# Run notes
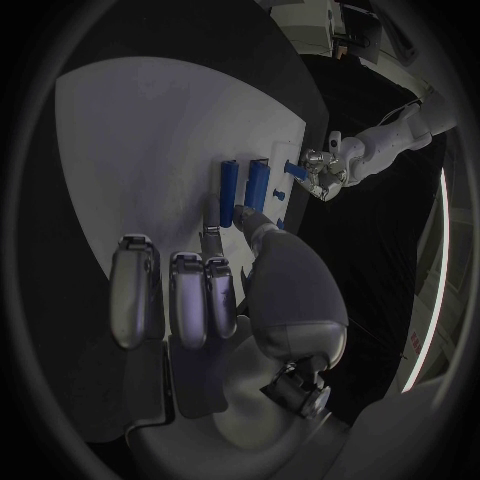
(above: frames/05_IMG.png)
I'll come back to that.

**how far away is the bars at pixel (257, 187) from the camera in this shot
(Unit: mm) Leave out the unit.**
143

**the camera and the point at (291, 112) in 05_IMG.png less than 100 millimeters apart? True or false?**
False.

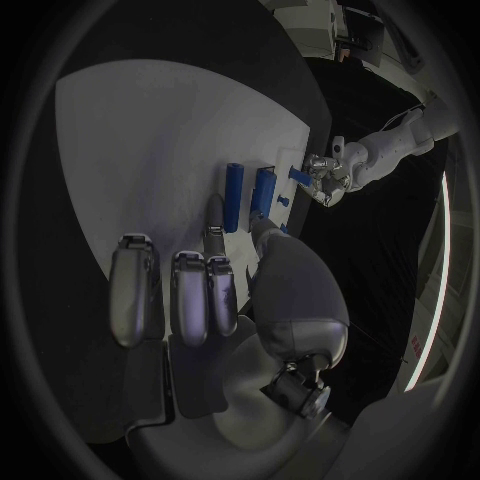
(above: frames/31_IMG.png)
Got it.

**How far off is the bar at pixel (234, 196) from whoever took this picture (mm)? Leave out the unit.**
118

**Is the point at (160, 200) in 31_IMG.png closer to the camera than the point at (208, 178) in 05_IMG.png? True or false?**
True.

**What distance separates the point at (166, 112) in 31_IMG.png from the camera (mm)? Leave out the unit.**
64

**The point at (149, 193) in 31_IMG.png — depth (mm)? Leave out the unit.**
78

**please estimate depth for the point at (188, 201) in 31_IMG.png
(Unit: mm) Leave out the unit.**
106

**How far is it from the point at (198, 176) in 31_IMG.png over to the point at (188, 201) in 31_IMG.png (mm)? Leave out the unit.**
19

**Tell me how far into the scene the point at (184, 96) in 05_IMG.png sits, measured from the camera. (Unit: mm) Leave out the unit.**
72

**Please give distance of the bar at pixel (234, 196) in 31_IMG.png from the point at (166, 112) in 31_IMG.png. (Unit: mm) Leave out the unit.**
77

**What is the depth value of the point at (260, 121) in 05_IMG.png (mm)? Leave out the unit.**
140

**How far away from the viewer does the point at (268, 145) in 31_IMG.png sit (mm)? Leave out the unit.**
157

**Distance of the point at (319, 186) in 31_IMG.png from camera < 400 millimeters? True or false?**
True.

